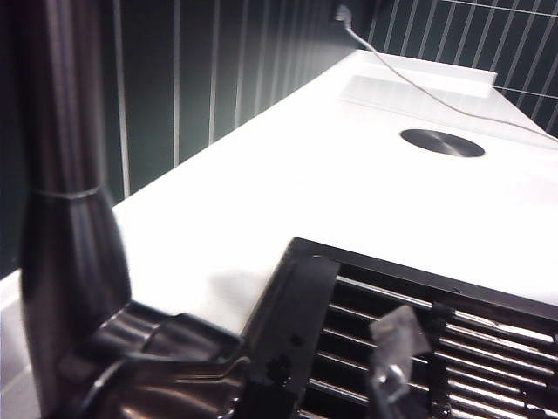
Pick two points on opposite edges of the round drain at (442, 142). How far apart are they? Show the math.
Real size ≈ 16.4 cm
Edge pixels: (401, 132), (483, 153)
Size in the image = √((483 - 401)² + (153 - 132)²) = 85 px
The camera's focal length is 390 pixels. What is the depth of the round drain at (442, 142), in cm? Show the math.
Depth = focal length × real size / size in the image = 390 × 16.4 / 85 = 75.2 cm
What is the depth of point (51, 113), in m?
0.120
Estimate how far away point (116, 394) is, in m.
0.088
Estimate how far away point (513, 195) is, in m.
0.601
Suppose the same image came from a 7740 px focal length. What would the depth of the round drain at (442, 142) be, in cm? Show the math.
Depth = focal length × real size / size in the image = 7740 × 16.4 / 85 = 1493.4 cm
